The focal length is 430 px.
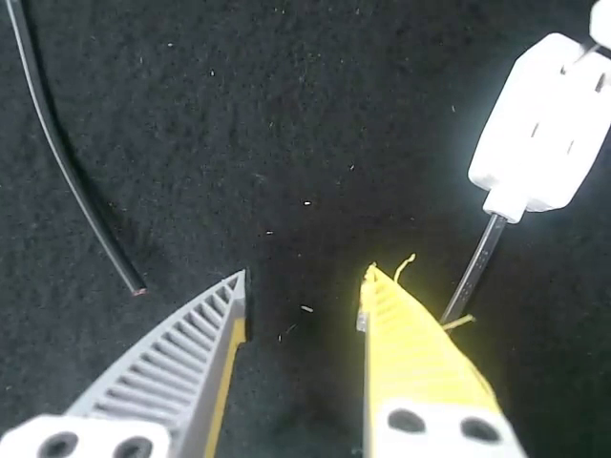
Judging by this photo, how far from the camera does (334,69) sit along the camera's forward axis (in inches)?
5.91

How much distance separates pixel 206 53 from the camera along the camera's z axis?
151mm

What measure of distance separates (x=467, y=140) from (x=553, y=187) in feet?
0.100

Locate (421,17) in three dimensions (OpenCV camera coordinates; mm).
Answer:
(44, -72, 152)

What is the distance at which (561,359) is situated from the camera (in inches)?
5.46

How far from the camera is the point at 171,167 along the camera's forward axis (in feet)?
0.480

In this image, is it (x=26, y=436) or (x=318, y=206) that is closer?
(x=26, y=436)

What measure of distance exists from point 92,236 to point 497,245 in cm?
13.3

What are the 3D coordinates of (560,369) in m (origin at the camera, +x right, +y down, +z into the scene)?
(0.084, 0.046, 0.138)

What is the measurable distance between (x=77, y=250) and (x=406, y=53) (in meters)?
0.129

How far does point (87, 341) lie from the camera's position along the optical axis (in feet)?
0.462

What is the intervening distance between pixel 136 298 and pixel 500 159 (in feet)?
0.405

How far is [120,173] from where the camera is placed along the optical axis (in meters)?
0.146

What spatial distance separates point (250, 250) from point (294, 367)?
1.59 inches

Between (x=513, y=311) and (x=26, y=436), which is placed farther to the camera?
(x=513, y=311)

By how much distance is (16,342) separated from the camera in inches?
5.55

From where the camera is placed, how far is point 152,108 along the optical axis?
14.8 cm

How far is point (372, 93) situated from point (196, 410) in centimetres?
11.5

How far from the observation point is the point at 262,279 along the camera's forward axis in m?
0.143

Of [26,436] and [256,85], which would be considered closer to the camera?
[26,436]

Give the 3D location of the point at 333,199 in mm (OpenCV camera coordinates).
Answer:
(13, -8, 145)
